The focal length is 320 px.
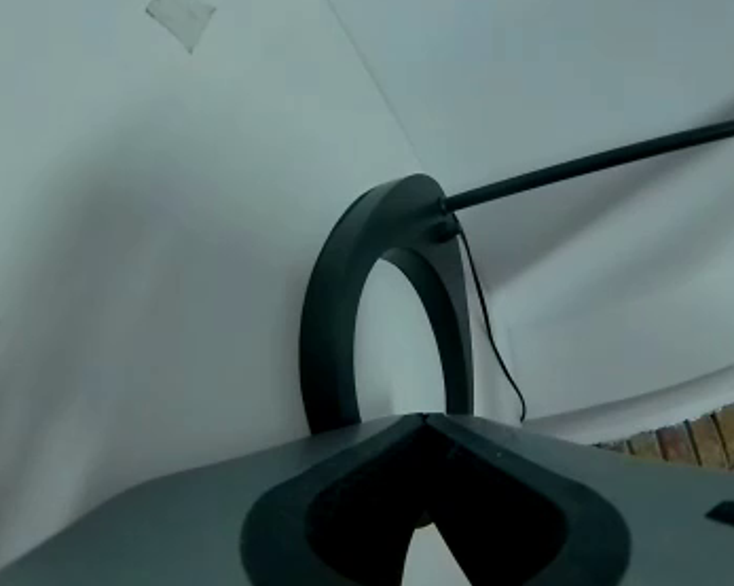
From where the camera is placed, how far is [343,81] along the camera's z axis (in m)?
0.178

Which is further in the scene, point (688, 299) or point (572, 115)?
point (688, 299)

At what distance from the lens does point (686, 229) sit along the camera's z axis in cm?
26.9

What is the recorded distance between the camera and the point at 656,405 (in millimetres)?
354

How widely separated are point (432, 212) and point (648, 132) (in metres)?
0.234

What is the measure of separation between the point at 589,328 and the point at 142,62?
52.8cm

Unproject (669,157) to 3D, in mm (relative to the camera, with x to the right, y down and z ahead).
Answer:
(291, -128, 210)

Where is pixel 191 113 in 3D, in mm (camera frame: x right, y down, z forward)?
(-55, -53, 85)

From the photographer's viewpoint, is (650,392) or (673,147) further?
(650,392)

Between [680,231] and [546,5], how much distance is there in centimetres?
31.7

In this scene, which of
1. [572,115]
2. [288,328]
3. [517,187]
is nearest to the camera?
[288,328]

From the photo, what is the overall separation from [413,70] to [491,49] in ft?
0.201

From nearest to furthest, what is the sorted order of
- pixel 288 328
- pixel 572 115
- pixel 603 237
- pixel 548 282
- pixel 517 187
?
pixel 288 328 → pixel 517 187 → pixel 572 115 → pixel 603 237 → pixel 548 282

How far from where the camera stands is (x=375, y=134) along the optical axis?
0.662 feet

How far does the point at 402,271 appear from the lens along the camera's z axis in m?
0.173

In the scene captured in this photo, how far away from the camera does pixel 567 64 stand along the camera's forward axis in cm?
17.6

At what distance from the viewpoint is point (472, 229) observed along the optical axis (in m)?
0.327

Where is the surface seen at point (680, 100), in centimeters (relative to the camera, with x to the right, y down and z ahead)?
(26.6, -16.3, 16.6)

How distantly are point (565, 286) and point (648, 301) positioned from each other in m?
0.150

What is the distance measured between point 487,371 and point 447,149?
0.219 m

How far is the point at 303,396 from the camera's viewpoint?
0.105 m

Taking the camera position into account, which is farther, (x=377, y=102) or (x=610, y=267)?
(x=610, y=267)

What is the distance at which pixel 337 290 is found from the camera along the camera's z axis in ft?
0.377
